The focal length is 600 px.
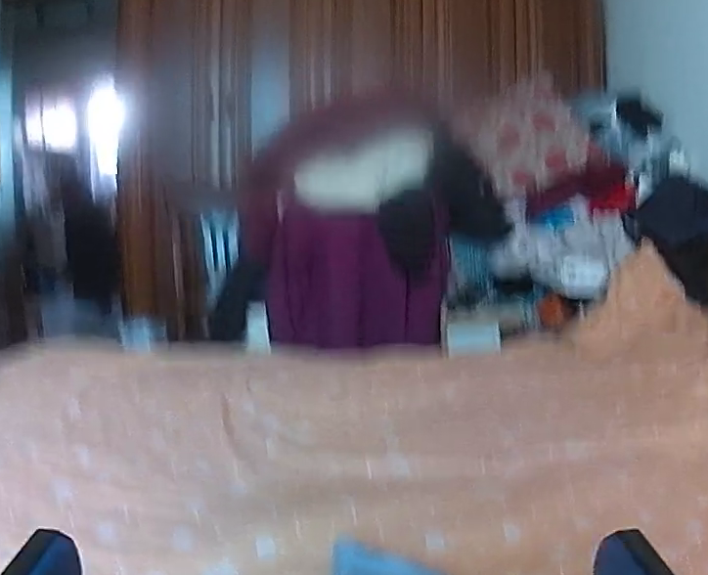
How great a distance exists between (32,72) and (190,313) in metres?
1.704

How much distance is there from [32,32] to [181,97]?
1339 millimetres

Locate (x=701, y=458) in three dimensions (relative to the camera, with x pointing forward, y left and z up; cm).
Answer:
(79.7, -54.4, -24.4)

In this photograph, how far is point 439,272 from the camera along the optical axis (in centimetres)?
171.7

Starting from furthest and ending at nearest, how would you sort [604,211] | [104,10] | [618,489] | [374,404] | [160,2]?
[104,10]
[160,2]
[604,211]
[374,404]
[618,489]

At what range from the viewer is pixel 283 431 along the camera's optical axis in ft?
3.222

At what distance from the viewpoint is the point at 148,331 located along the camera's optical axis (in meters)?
2.140

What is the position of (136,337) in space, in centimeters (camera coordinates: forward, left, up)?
(210.3, 79.4, -17.0)

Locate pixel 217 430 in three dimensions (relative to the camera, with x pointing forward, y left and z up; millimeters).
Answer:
(971, 229, -236)

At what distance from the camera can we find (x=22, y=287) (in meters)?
2.832

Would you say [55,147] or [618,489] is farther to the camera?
[55,147]

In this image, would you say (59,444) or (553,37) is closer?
(59,444)

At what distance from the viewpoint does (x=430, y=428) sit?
1002 millimetres

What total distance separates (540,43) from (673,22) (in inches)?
22.42

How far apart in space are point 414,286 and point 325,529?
1.084 metres

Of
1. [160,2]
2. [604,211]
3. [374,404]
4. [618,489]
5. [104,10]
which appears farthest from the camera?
[104,10]

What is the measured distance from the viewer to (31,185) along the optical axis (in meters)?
2.772

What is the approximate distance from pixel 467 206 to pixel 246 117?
0.891 m

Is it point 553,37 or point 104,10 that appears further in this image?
point 104,10

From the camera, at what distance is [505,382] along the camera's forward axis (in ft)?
3.996

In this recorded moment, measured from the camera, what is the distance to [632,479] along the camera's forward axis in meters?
0.779

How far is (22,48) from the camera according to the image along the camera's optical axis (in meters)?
2.639

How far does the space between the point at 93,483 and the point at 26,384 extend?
1.488 ft
